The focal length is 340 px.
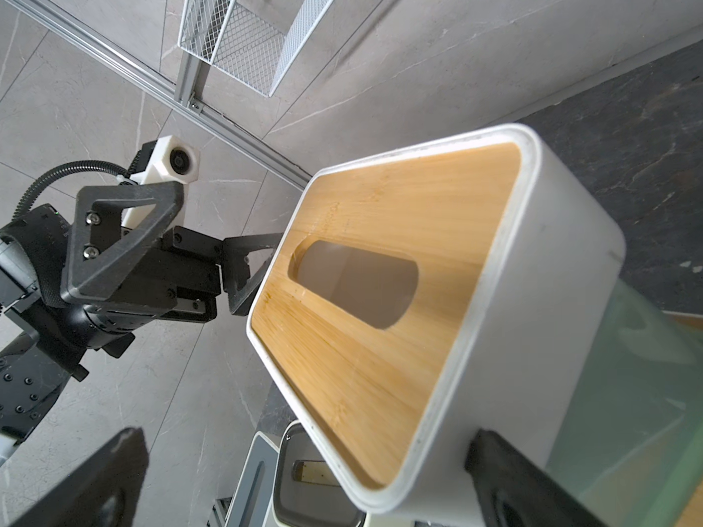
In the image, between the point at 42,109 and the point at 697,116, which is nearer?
the point at 697,116

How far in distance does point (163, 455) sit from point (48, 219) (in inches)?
23.66

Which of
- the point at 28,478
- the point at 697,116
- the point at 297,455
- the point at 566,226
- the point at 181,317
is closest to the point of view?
the point at 566,226

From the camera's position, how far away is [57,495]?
6.1cm

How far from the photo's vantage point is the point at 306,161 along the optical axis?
81.1 centimetres

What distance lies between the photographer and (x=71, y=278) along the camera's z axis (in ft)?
0.56

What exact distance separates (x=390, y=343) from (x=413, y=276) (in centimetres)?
2.6

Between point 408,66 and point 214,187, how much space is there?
491 millimetres

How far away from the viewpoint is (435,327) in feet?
0.35

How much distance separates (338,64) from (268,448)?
577 mm

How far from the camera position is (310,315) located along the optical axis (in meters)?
0.17

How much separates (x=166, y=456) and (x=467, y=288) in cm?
79.0

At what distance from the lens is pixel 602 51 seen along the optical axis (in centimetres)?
40.2

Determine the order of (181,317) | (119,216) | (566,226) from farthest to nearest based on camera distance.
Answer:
1. (181,317)
2. (119,216)
3. (566,226)

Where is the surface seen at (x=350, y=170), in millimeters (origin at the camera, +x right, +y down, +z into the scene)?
(-2, -52, 198)

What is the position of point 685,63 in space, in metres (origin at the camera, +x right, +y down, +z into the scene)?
(0.299, -0.170, 0.338)

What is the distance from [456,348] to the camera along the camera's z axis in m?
0.10

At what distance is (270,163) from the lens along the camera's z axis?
817 millimetres

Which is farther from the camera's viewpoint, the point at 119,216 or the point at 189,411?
the point at 189,411

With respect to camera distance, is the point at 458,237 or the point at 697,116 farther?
the point at 697,116

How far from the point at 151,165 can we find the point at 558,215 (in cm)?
26.7

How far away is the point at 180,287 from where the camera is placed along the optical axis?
9.82 inches

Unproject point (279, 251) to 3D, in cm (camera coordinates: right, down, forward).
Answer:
(-5.3, -0.8, 23.7)
